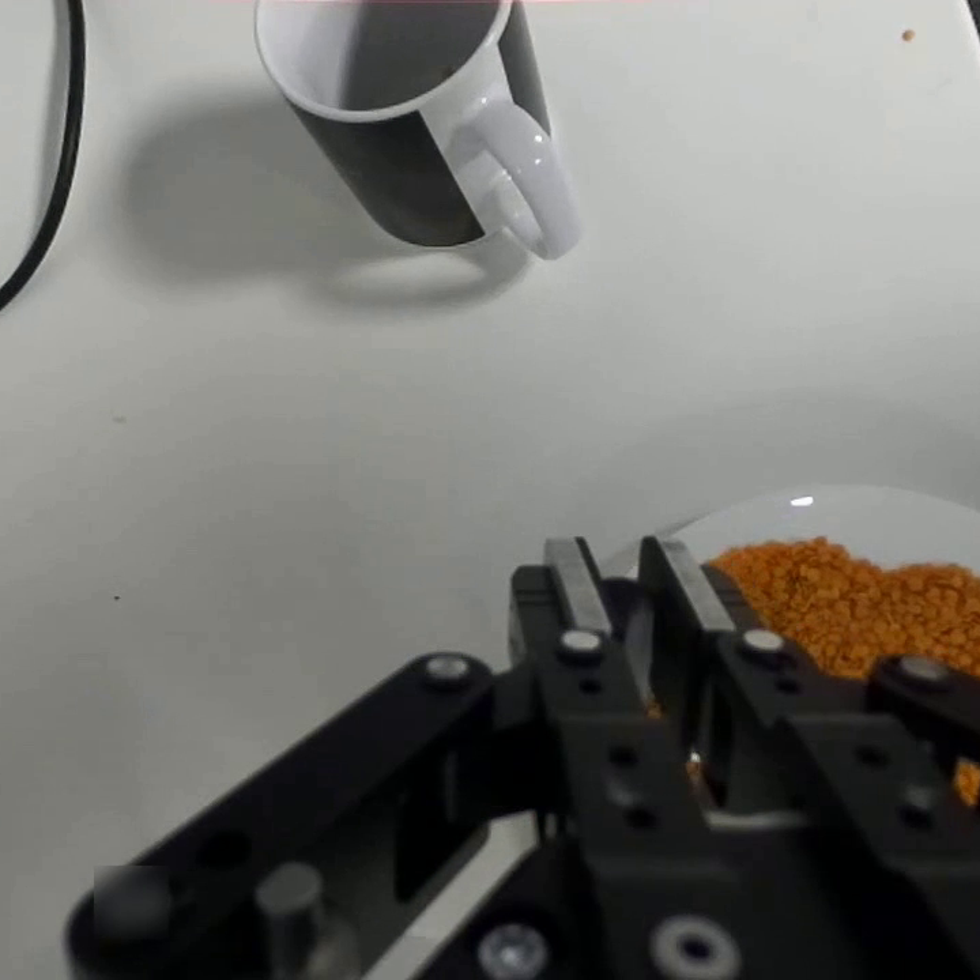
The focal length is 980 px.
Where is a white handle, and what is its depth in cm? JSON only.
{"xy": [541, 215], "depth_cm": 32.6}
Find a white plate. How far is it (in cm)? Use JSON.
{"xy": [892, 526], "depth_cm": 32.2}
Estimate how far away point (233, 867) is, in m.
0.09
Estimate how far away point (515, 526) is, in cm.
37.2
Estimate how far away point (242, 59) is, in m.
0.45
